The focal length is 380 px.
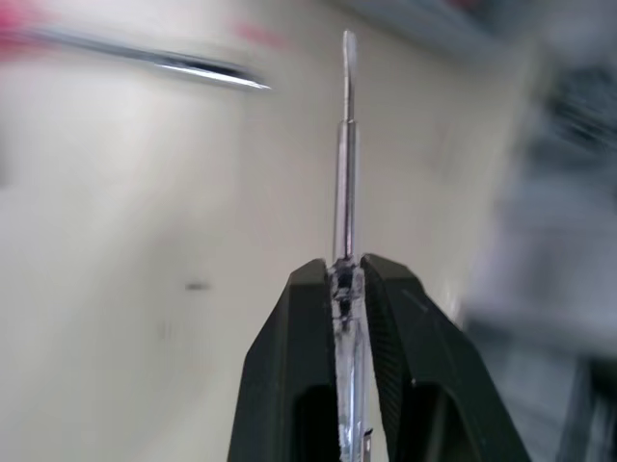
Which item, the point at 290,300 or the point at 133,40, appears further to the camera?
the point at 133,40

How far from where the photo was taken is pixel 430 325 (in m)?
0.068

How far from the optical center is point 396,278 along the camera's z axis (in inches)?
3.17

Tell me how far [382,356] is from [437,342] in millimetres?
14

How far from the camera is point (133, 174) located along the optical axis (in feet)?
0.440

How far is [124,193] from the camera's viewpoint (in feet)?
0.436

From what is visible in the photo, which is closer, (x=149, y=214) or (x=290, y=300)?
(x=290, y=300)

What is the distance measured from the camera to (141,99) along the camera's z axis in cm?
13.8

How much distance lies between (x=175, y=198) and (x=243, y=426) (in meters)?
0.097

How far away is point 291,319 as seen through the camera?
0.071 metres

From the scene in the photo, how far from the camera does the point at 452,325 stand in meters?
0.068

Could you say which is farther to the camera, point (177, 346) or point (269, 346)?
point (177, 346)

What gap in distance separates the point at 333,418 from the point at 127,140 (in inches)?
4.73

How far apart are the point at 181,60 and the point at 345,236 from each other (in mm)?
93

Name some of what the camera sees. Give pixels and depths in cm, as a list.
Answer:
- thin driver [345,174]: 13.2 cm

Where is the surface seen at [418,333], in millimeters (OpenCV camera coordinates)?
(19, 18, 66)

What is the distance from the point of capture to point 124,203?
13.2 cm

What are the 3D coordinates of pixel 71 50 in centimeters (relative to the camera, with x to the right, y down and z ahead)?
(-8.7, -6.6, 13.5)
